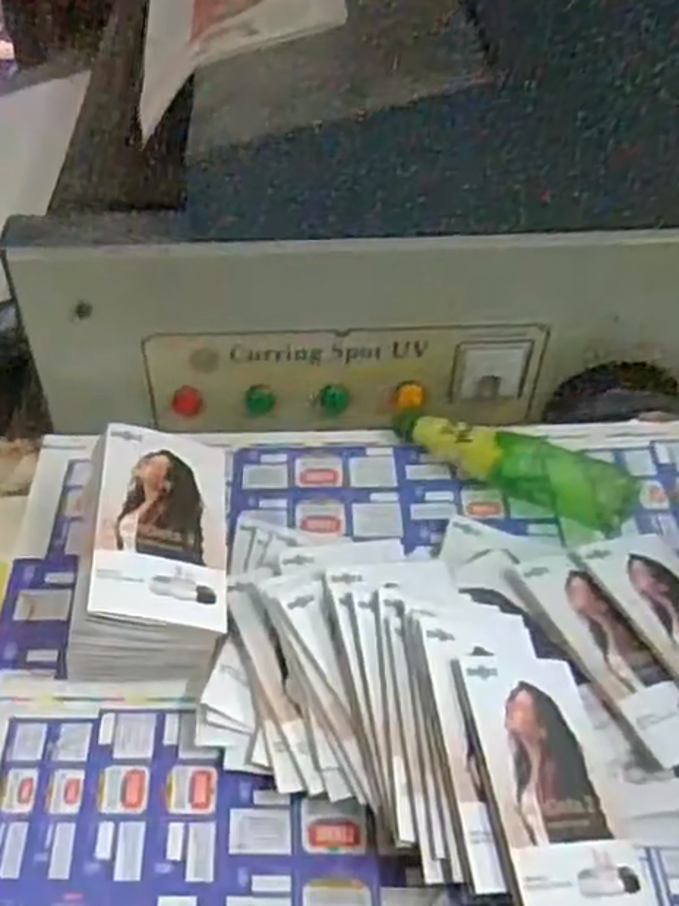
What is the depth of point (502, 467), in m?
0.769
